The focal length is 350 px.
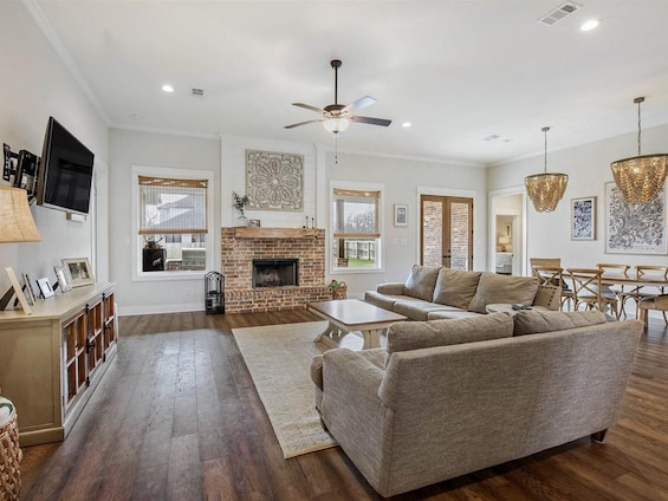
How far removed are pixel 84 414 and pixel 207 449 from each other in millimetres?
1098

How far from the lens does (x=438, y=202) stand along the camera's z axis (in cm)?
814

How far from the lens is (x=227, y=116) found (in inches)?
201

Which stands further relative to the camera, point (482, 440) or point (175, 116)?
point (175, 116)

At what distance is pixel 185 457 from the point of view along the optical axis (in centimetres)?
194

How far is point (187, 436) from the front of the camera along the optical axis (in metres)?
2.15

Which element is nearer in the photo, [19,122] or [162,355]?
[19,122]

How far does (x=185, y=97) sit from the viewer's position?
174 inches

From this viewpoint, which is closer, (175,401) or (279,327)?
(175,401)

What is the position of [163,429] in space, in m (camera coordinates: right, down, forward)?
(-1.11, 1.16, 2.22)

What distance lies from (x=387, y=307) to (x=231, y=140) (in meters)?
3.93

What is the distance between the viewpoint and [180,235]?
19.3ft

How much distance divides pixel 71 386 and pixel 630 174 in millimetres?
5838

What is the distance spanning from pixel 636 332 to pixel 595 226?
16.9 feet

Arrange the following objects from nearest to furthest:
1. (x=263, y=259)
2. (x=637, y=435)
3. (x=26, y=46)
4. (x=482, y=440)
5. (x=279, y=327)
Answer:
(x=482, y=440)
(x=637, y=435)
(x=26, y=46)
(x=279, y=327)
(x=263, y=259)

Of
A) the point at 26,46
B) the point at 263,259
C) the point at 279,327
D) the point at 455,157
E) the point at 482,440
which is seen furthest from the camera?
the point at 455,157

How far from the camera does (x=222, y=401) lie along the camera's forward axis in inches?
104

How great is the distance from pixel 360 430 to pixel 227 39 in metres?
3.36

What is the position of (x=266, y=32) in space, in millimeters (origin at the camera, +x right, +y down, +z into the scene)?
(-603, -1937, 3077)

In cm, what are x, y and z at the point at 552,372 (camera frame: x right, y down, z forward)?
(110, 62, 180)

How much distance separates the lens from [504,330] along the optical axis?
1787 mm

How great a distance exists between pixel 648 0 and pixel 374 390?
360 centimetres

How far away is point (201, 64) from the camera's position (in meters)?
3.61
